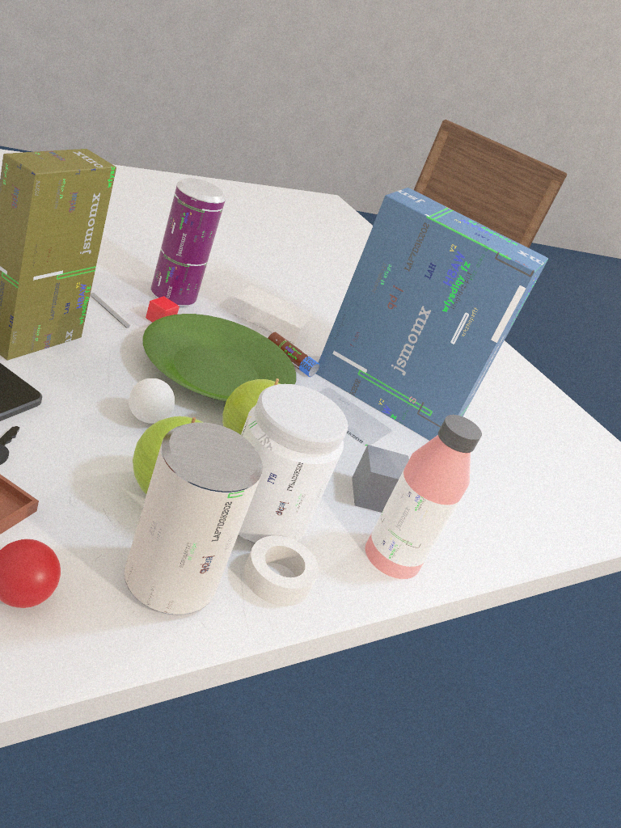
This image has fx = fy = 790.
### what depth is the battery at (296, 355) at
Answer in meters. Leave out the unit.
0.865

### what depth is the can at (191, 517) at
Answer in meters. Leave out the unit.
0.489

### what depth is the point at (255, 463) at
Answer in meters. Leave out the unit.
0.505

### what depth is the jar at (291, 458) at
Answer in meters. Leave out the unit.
0.574

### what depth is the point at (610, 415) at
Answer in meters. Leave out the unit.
3.210

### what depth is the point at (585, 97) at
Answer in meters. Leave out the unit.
4.373

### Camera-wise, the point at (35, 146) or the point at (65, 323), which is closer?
point at (65, 323)

